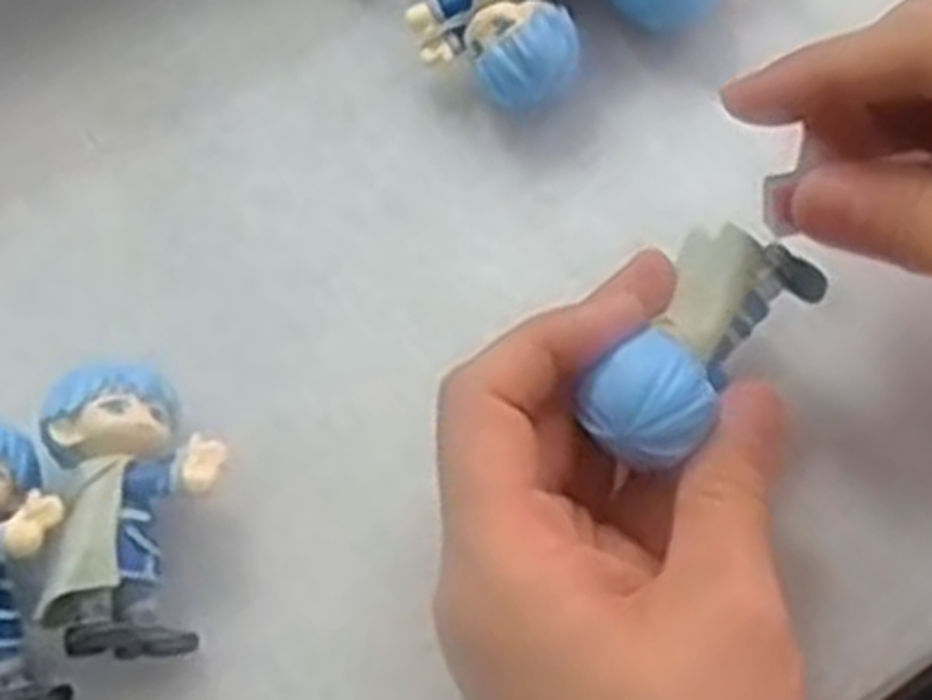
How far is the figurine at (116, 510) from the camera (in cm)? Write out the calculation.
Edge pixels: (133, 362), (127, 658)
Real size ≈ 6.3 cm
Size in the image = sqrt((133 - 127)^2 + (658 - 362)^2) = 296 px
Focal length ≈ 1390 px
Distance from the camera = focal length * real size / size in the image = 1390 * 6.3 / 296 = 29.6 cm
